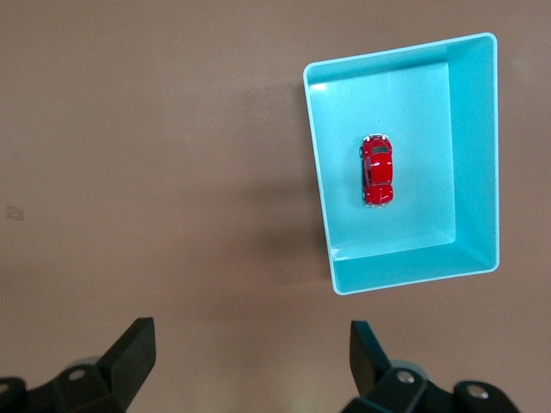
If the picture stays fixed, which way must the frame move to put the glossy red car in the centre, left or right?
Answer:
right
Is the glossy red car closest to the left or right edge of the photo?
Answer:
right
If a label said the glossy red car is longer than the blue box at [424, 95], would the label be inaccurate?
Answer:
yes
